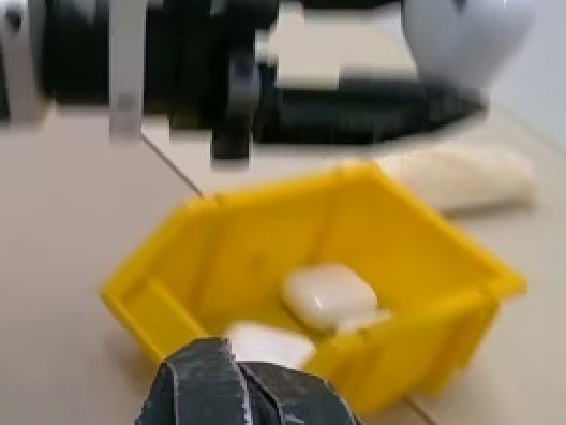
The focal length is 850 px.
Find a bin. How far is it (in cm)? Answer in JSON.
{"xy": [399, 340], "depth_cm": 36.4}
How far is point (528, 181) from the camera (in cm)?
62.0
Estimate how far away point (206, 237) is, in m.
0.409
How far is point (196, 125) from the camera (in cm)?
28.2
